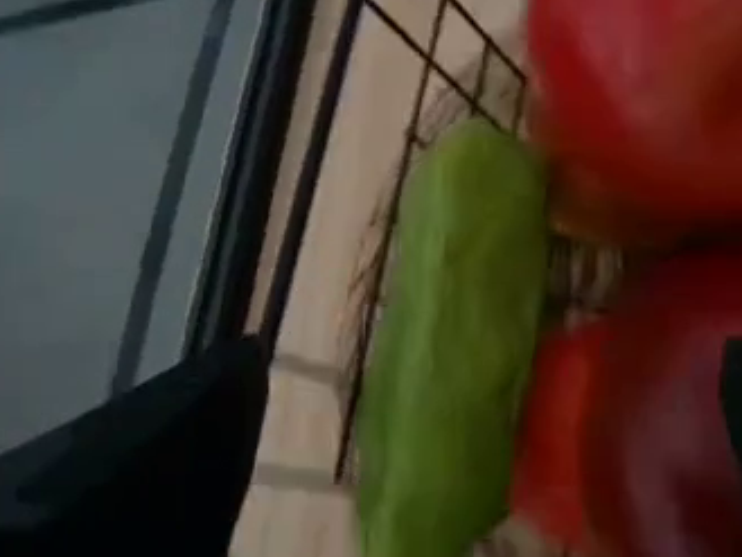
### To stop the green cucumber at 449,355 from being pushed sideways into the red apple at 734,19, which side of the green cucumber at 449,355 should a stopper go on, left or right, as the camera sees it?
right

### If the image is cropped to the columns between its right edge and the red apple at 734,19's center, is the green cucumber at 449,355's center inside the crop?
no

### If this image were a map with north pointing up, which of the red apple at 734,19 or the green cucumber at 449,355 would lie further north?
the red apple

